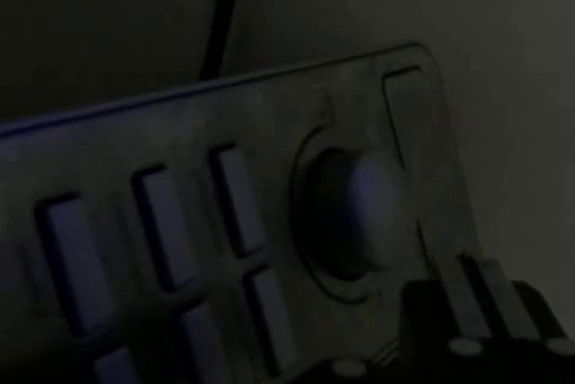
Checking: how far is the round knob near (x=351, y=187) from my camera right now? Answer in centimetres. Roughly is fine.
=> 20 centimetres
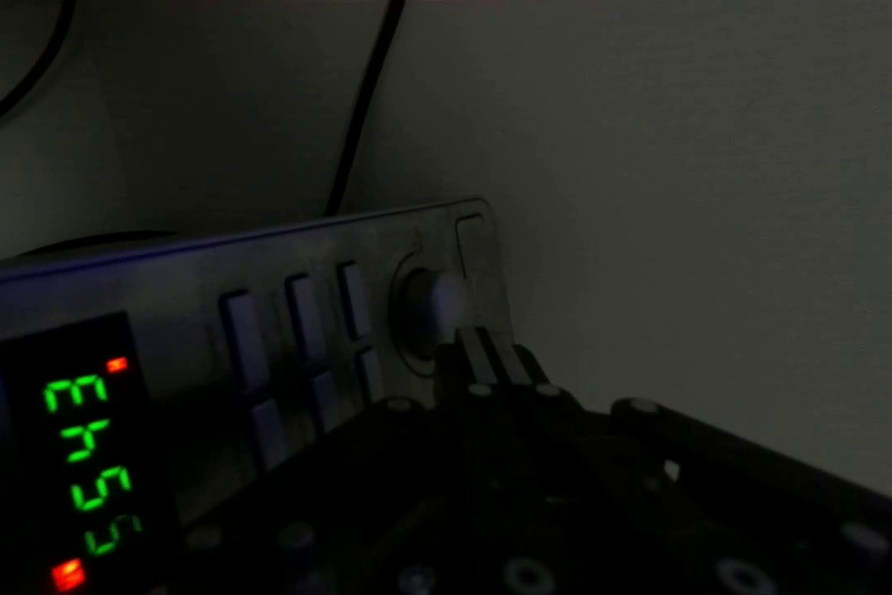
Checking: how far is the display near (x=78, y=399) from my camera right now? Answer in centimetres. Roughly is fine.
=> 11 centimetres
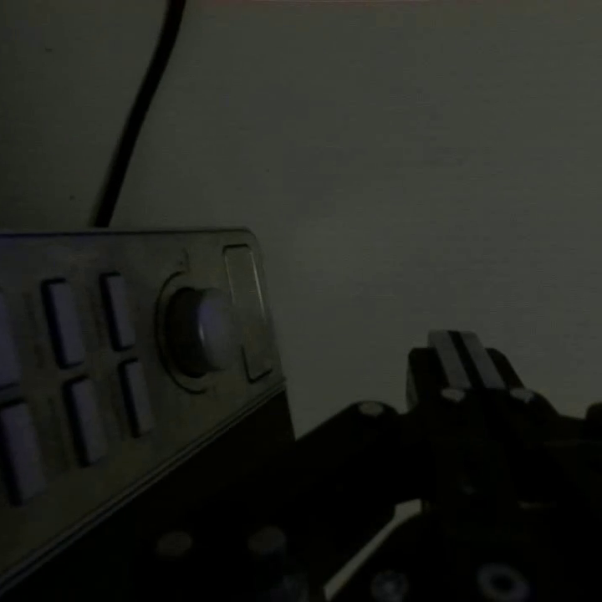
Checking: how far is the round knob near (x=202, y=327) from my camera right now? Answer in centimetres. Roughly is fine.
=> 20 centimetres
